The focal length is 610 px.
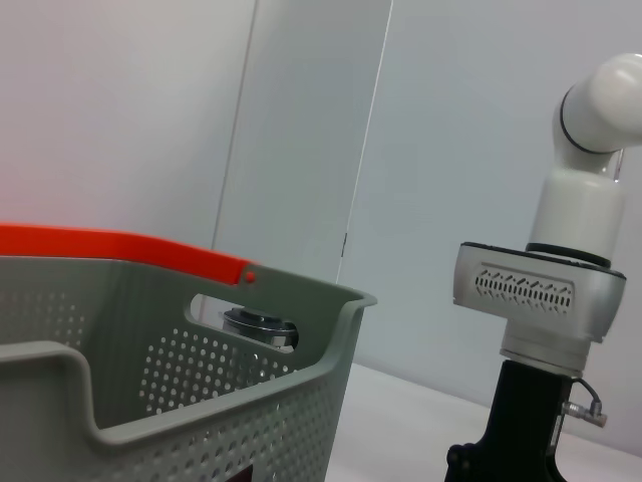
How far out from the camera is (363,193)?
41.04 inches

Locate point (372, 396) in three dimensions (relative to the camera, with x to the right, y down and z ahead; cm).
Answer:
(8.1, 21.1, 85.7)

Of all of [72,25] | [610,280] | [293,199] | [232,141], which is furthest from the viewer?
[293,199]

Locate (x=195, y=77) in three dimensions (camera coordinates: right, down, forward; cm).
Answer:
(-12.1, -17.0, 62.2)

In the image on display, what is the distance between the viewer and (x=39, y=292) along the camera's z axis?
1.560 feet

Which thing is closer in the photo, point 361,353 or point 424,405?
point 424,405

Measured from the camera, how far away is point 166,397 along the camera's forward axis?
524 millimetres

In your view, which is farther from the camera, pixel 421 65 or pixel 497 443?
pixel 421 65

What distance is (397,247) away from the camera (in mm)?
1013

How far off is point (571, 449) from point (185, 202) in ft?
1.93

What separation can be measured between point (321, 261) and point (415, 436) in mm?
335

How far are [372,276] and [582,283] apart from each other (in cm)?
60.9

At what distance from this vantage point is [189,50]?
606 millimetres

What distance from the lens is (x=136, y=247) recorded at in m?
0.54

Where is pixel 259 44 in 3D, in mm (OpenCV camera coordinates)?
(-64, -232, 709)

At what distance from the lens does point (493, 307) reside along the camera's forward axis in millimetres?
463

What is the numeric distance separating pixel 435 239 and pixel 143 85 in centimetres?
56.6

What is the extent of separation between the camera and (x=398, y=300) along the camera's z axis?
1009 millimetres

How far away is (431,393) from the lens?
931 mm

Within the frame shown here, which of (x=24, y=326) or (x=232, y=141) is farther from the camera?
(x=232, y=141)

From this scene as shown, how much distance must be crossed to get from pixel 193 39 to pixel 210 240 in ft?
0.71

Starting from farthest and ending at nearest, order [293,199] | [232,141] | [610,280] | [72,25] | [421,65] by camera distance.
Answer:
[421,65] → [293,199] → [232,141] → [72,25] → [610,280]

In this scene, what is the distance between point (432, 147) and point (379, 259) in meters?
0.20
